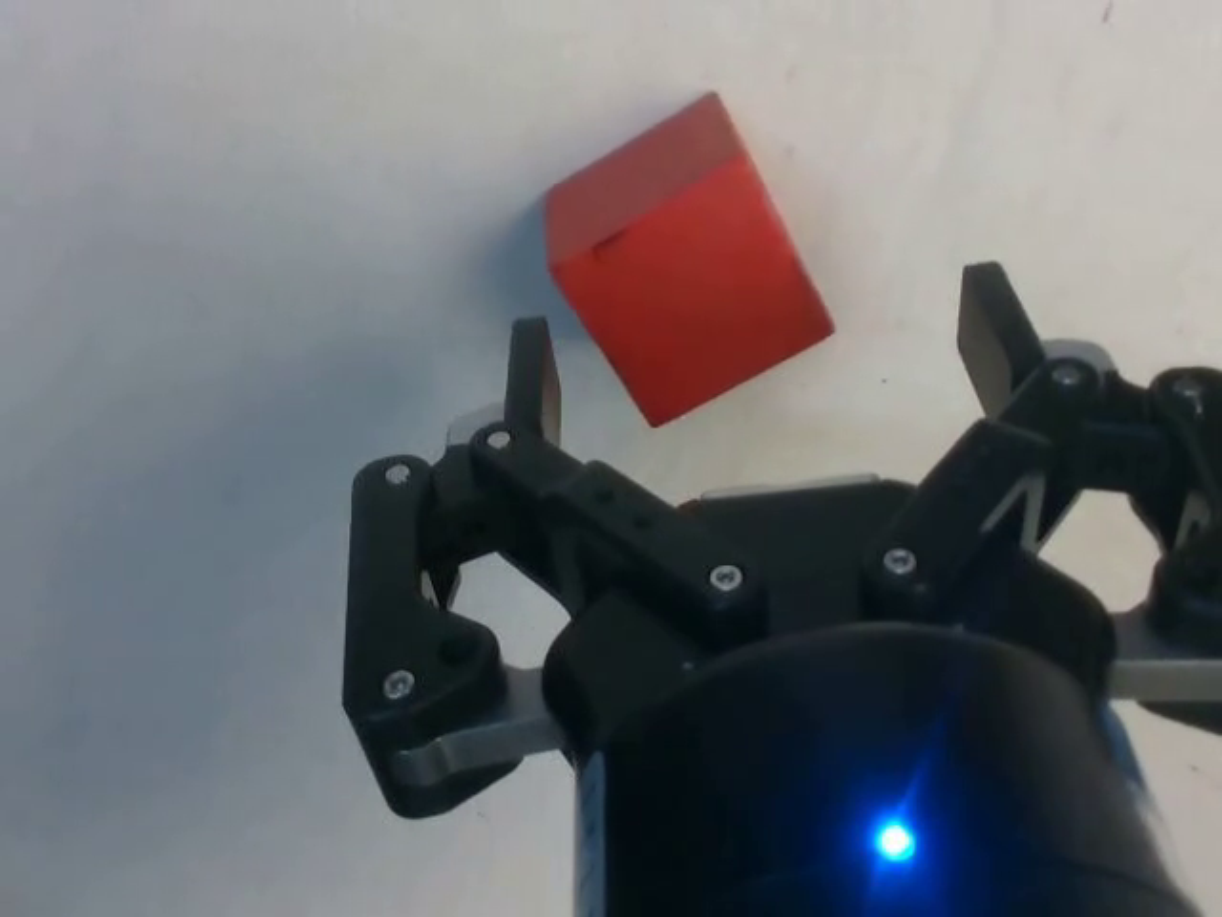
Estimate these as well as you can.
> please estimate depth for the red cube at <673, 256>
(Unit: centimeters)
25.8 cm
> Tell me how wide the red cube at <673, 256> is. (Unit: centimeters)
4.9 cm
